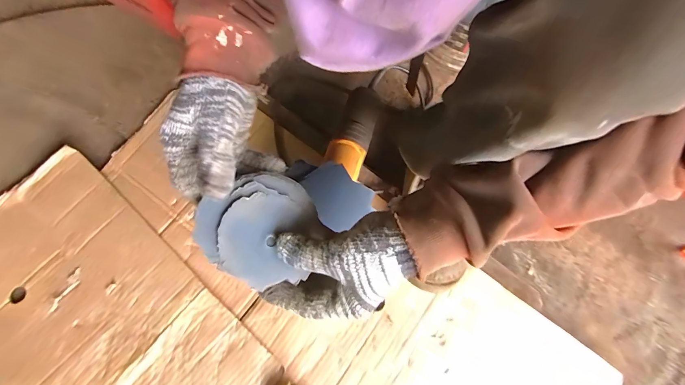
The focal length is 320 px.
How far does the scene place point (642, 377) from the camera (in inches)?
19.20

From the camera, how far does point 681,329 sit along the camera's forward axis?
50.3 centimetres

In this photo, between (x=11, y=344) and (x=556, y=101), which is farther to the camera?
(x=11, y=344)

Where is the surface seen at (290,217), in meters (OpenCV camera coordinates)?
(-0.052, 0.025, 0.325)

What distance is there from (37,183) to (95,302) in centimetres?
21.1

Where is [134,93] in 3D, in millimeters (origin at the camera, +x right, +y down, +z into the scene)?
(-361, -173, 564)

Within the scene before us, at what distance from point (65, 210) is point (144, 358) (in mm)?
256

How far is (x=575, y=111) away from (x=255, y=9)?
0.282 meters

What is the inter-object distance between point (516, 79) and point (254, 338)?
1.467 ft

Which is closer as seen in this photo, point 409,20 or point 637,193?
point 409,20

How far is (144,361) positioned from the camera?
0.447m

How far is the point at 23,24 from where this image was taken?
1.881 feet

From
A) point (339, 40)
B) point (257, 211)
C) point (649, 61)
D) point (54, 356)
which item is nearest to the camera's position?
point (649, 61)

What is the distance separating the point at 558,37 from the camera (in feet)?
0.472

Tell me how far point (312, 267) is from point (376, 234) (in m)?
0.065

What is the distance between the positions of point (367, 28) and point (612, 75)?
115 mm

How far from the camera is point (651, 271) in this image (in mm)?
524

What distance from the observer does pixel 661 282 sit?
1.697 ft

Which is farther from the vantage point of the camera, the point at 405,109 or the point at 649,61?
the point at 405,109

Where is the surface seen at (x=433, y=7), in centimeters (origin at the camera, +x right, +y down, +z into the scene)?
(4.1, -8.3, 14.5)

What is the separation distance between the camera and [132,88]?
56.6 centimetres

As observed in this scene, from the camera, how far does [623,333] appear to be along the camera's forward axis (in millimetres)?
513

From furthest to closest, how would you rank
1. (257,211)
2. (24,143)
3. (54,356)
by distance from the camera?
(24,143) > (54,356) > (257,211)
